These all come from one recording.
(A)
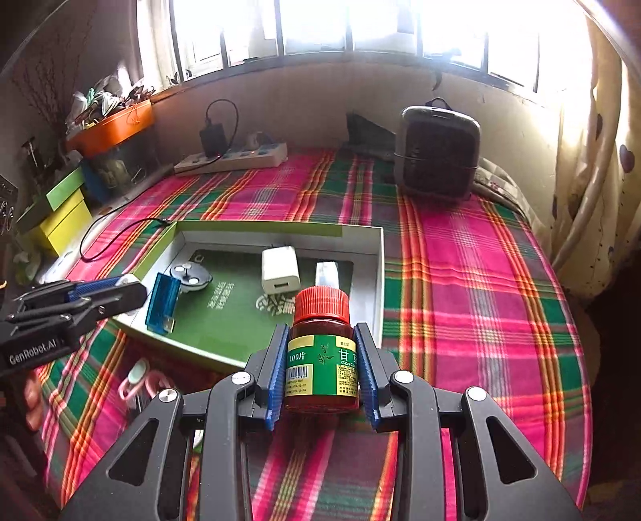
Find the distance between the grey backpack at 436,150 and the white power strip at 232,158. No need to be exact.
Around 0.37 meters

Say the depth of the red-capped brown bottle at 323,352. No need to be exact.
Around 0.09 meters

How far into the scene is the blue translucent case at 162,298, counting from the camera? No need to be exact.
Around 0.19 meters

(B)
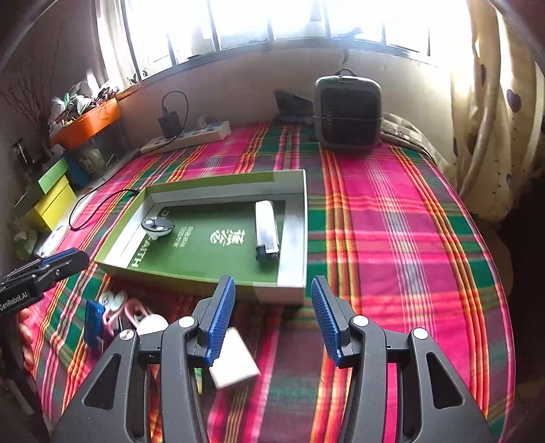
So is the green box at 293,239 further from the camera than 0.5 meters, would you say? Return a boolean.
False

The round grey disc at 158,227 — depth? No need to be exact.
Around 0.23 meters

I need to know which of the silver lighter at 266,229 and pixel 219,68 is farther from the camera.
Pixel 219,68

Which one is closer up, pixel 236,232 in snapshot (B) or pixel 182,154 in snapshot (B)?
Pixel 236,232 in snapshot (B)

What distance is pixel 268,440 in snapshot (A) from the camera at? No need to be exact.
Around 0.14 meters

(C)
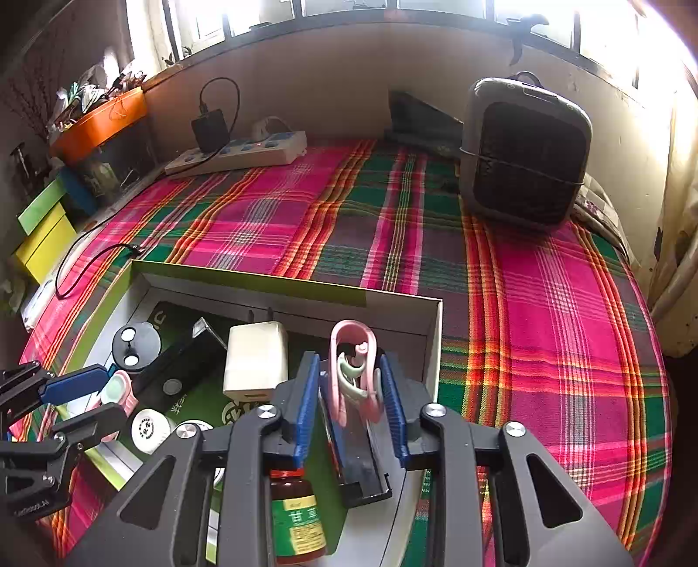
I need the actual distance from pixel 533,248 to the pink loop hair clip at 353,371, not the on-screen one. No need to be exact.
Around 0.20 meters

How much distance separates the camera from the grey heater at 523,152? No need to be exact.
Around 0.16 meters

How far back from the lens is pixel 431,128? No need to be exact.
Around 0.30 meters

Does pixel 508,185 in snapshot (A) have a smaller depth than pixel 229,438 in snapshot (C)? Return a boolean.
False

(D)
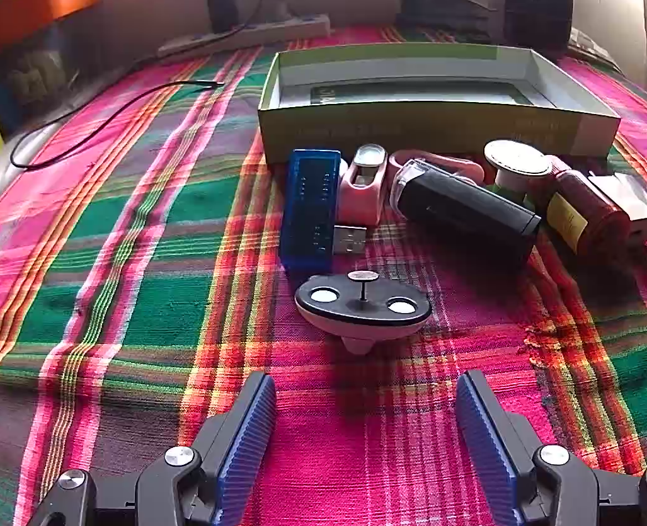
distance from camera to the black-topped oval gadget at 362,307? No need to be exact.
Around 0.12 meters

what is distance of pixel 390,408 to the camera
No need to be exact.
Around 0.12 meters

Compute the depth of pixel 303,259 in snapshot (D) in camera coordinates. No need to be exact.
Around 0.15 meters

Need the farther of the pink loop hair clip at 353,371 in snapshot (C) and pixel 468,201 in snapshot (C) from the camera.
Pixel 468,201 in snapshot (C)

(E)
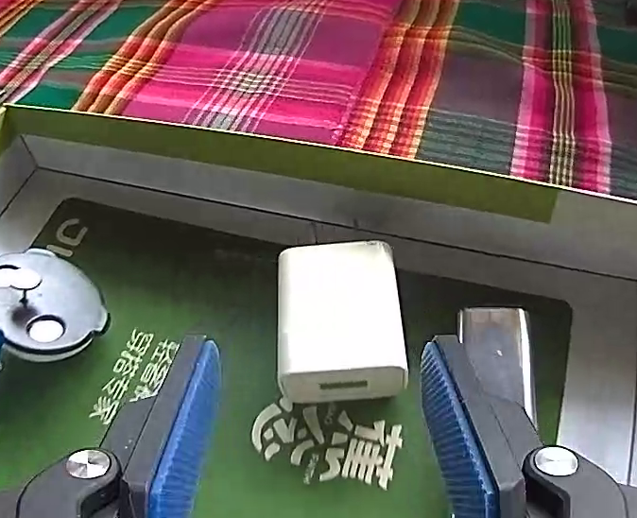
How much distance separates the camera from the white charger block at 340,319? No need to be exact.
Around 0.15 meters

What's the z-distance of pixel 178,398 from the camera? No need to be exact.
Around 0.10 meters

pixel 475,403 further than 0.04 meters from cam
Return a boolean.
True

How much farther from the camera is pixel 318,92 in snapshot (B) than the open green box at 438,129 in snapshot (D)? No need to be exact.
0.07 meters

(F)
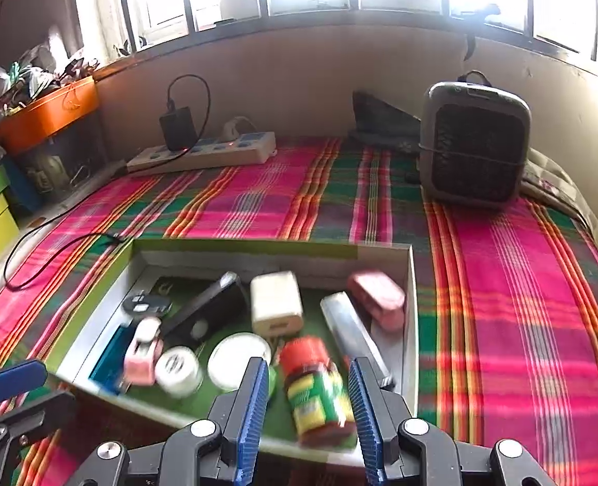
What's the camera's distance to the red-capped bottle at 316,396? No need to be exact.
Around 0.14 meters

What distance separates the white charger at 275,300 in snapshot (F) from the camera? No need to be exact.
Around 0.21 meters

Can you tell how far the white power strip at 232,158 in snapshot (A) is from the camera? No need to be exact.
Around 0.43 meters

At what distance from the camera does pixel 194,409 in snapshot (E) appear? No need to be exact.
Around 0.10 meters

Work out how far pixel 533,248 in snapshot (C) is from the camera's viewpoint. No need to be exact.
Around 0.20 meters

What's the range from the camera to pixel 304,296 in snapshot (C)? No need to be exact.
Around 0.15 meters

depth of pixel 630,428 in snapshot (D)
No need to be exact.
Around 0.10 meters

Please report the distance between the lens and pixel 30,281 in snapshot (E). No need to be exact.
Around 0.17 meters

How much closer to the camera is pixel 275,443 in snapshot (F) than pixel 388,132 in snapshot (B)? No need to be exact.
0.20 meters

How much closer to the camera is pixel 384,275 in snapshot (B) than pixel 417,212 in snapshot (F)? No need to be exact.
0.14 meters

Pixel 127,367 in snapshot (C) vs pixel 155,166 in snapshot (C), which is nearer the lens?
Pixel 127,367 in snapshot (C)

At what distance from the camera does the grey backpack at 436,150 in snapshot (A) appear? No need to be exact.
Around 0.27 meters

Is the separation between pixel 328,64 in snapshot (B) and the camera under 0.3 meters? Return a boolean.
False

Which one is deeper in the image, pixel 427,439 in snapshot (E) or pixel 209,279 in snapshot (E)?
Pixel 209,279 in snapshot (E)

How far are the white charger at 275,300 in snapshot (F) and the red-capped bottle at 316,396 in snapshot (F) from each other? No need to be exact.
Around 0.08 meters

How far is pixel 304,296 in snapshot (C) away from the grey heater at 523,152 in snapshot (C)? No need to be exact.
Around 0.20 meters

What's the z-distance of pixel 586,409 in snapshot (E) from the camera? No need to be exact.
Around 0.15 meters

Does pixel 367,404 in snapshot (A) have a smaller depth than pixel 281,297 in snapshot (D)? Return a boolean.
True

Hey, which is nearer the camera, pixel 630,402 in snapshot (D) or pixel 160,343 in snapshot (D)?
Pixel 630,402 in snapshot (D)

